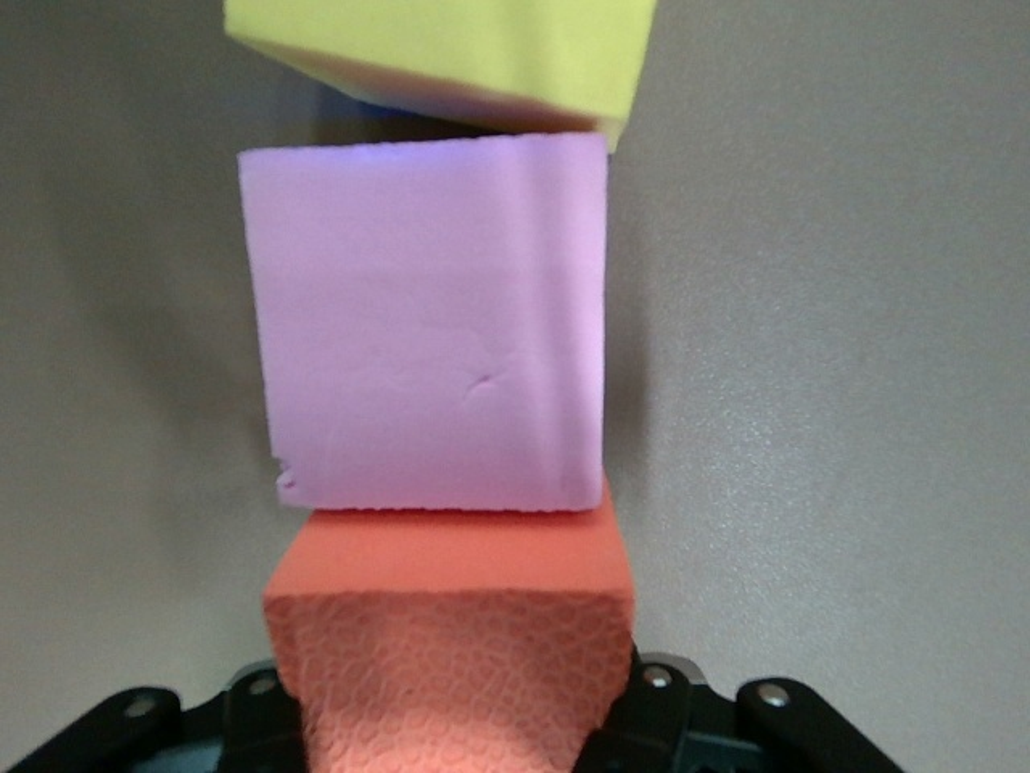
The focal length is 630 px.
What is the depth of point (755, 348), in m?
0.16
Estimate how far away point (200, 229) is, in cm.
16.2
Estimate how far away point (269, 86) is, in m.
0.15
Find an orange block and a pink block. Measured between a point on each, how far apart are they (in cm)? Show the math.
Orange block: at (448, 643), depth ≈ 9.9 cm
Pink block: at (430, 272), depth ≈ 10.2 cm
Difference in the image plane ≈ 5.9 cm
Depth difference = 10.2 - 9.9 = 0.3 cm
Total distance = sqrt(difference in the image plane^2 + depth difference^2) = sqrt(5.9^2 + 0.3^2) = 5.9 cm
